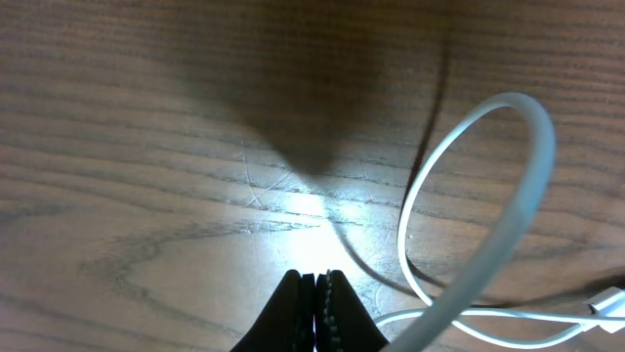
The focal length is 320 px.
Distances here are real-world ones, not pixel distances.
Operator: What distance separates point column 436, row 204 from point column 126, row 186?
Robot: 0.123 m
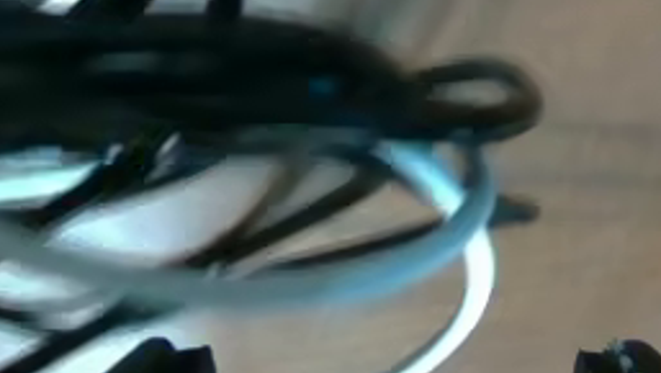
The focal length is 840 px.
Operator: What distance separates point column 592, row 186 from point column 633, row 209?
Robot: 0.016 m
